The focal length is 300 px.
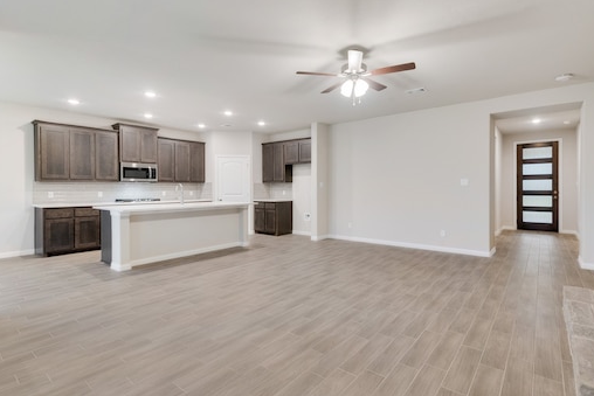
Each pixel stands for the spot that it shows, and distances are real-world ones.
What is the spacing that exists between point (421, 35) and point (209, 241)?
4.74 m

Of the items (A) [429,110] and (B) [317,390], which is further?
(A) [429,110]

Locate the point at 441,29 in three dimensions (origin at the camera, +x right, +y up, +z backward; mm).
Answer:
(1365, 1587, -2683)

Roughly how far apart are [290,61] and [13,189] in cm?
555

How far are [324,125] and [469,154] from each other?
10.6 feet

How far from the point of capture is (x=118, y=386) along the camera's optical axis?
1.97 m

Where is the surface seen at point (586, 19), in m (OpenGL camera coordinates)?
(2.57, 1.59, -2.46)

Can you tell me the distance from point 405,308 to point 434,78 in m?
3.03

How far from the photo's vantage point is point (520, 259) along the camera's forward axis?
4810mm

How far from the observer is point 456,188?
5.31 m

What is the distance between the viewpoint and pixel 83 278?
4.19 m

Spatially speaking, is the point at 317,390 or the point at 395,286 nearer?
the point at 317,390

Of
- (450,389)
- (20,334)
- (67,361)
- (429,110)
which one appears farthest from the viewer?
(429,110)

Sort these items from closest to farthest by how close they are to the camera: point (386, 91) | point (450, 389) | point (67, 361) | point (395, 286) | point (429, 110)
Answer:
1. point (450, 389)
2. point (67, 361)
3. point (395, 286)
4. point (386, 91)
5. point (429, 110)

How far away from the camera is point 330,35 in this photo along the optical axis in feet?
9.29

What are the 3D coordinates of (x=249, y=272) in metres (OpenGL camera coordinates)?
(-0.66, -1.07, -4.36)

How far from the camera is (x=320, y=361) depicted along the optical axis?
85.5 inches

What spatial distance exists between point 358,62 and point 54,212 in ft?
18.9

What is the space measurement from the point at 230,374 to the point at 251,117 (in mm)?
5324

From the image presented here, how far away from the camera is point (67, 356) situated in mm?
2322

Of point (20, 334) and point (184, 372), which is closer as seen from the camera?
point (184, 372)

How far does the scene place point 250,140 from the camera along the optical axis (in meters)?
8.27

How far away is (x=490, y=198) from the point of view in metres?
5.01
